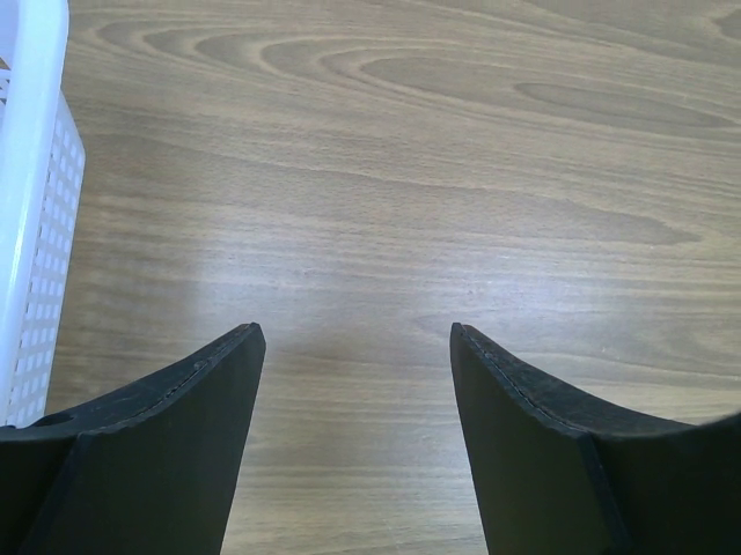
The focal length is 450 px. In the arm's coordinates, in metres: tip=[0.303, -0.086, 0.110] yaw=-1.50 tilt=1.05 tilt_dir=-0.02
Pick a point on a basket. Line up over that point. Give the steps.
Basket: pixel (42, 155)
Going straight down, the gripper lands at: (336, 341)
Error right in the picture: about -0.096 m
Error up in the picture: about 0.053 m
Picture right, in the arm's axes = (cos(yaw), sin(yaw)) = (cos(-1.50), sin(-1.50)) = (0.071, -0.997)
Picture up, in the arm's axes = (-sin(yaw), cos(yaw)) = (0.997, 0.071)
Move = error right * picture right + error up * picture up = -0.096 * (0.071, -0.997) + 0.053 * (0.997, 0.071) = (0.046, 0.099) m
Goal = tip + move = (0.303, -0.086) + (0.046, 0.099) = (0.349, 0.013) m
Length of the move = sqrt(0.046^2 + 0.099^2) = 0.109 m
Lined up before the move (within 0.02 m)? 0.109 >= 0.02, so no
